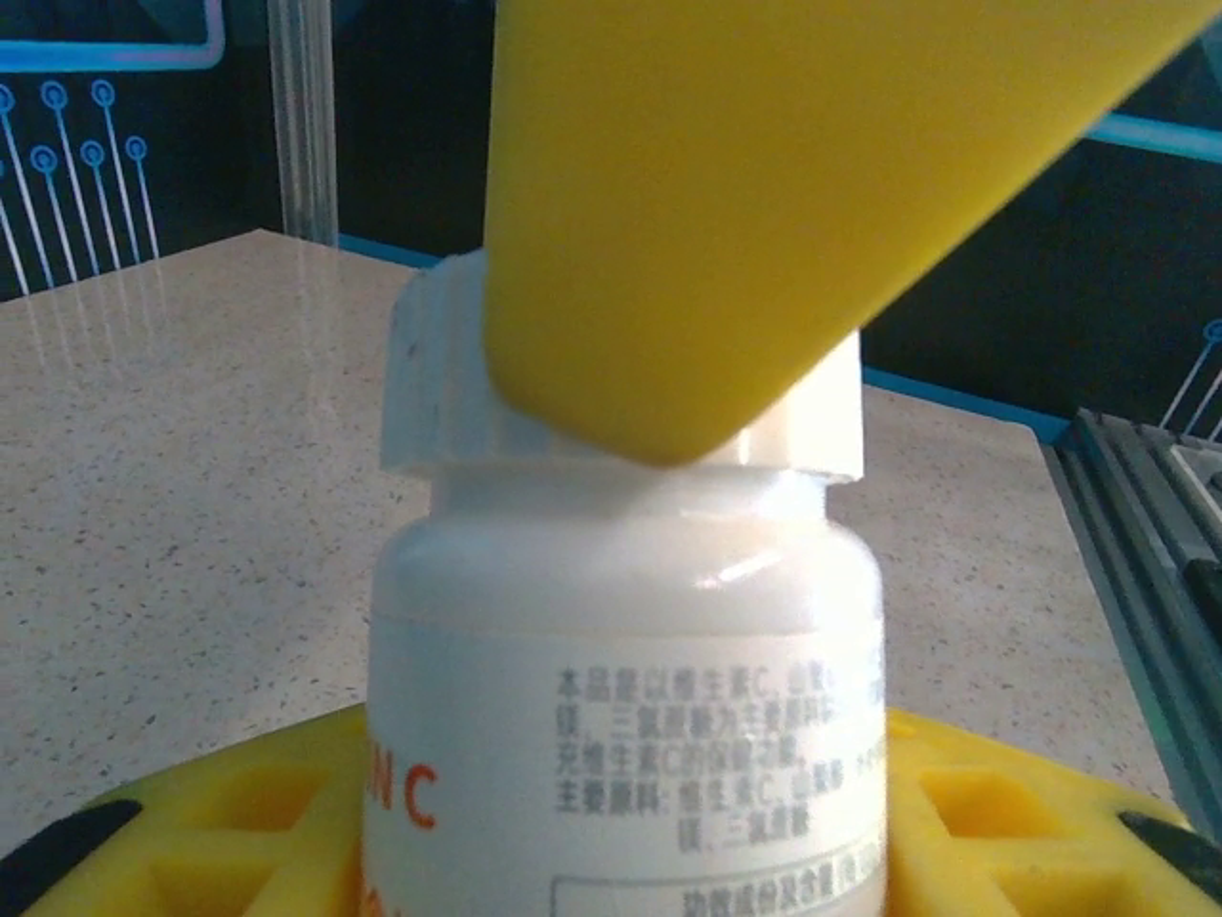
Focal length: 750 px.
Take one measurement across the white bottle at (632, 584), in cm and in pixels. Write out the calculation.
Actual size ≈ 4.3 cm
Opposite edges: (375, 584), (879, 584)
Size in the image = 879 - 375 = 504 px
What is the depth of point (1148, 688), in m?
0.345
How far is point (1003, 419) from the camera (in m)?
0.617
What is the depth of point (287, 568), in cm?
32.3
